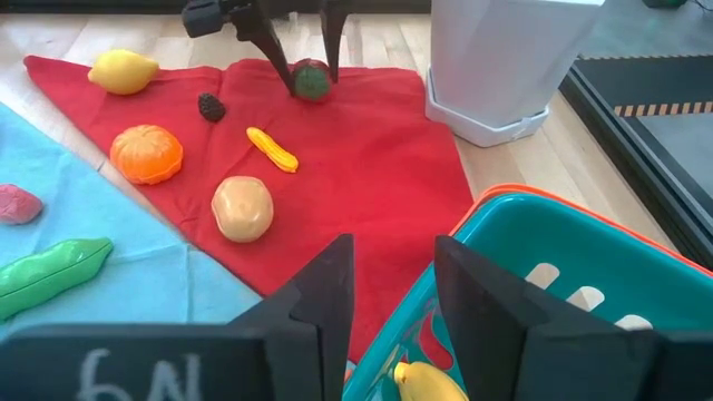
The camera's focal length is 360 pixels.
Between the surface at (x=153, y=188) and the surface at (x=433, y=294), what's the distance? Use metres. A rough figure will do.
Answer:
Best guess: 0.25 metres.
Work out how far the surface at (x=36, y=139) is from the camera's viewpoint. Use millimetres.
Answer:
It's 322 millimetres away.
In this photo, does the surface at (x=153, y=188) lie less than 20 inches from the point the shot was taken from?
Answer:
yes
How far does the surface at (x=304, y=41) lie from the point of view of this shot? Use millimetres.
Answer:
About 456 millimetres.
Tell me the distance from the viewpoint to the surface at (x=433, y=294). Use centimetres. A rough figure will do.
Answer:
Close to 16 centimetres.
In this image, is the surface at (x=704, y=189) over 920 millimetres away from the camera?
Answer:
yes
